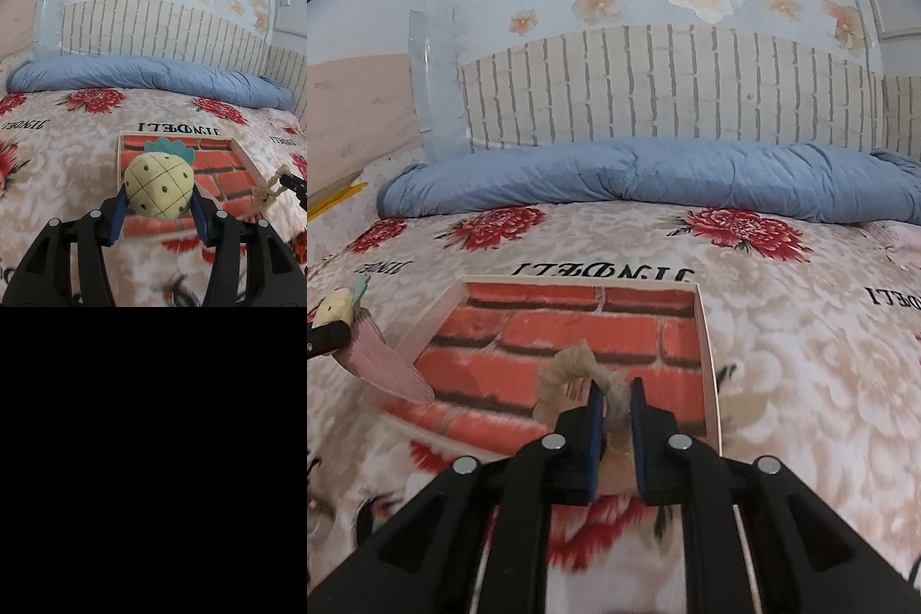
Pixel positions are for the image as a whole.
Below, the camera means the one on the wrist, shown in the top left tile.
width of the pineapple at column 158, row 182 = 5.3 cm
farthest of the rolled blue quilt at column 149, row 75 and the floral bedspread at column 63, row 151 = the rolled blue quilt
